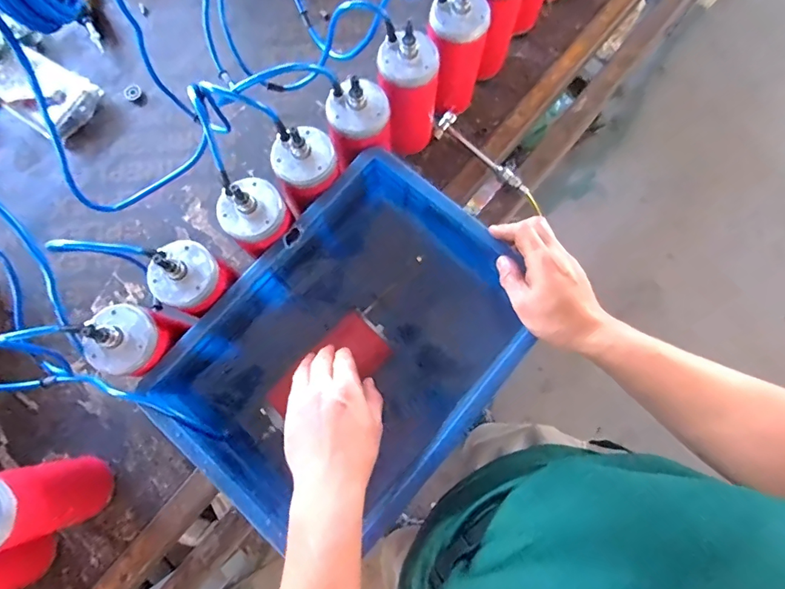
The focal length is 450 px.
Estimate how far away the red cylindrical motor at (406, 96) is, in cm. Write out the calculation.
Endpoints: (409, 20), (409, 155)
Physical size ≈ 18.4 cm
Apparent size = 155 − 20 = 135 px
Depth = focal length × physical size ÷ apparent size = 450 × 18.4 ÷ 135 = 61.3 cm
